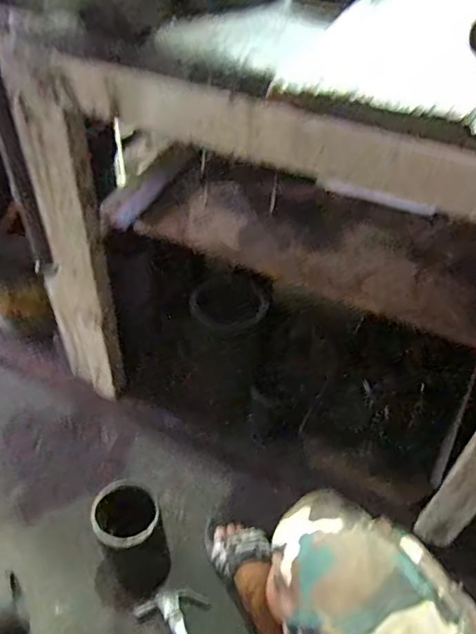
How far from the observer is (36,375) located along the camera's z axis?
127.4 cm

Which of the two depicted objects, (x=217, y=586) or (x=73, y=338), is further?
(x=73, y=338)

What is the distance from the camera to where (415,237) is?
0.894 m

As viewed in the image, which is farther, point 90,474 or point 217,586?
point 90,474

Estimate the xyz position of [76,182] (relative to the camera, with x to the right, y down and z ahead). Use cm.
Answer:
(-25.2, -20.3, 85.5)

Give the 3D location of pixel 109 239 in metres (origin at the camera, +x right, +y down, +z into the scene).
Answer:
(-0.251, -0.145, 1.055)

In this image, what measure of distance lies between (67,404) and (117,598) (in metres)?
0.480

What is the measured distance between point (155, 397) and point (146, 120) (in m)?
0.613

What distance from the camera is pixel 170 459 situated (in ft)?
3.852

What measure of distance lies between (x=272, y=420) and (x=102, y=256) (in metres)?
0.473

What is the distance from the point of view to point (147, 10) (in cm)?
61.0

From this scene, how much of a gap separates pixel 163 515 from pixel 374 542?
68.5 cm

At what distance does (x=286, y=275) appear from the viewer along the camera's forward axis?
97.1cm

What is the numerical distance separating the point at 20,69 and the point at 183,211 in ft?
1.146

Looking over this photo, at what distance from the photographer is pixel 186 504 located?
1.103 m

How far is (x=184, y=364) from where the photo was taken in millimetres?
1123

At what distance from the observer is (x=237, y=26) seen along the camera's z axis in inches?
25.91

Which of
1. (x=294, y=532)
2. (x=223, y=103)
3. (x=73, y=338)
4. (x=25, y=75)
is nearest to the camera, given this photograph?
(x=294, y=532)

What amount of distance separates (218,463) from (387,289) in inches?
19.89

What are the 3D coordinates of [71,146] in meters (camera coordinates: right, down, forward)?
(-0.244, -0.243, 0.812)

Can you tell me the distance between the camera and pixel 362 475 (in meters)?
1.035

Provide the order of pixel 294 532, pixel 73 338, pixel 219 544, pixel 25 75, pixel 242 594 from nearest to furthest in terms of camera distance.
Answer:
pixel 294 532 < pixel 25 75 < pixel 242 594 < pixel 219 544 < pixel 73 338
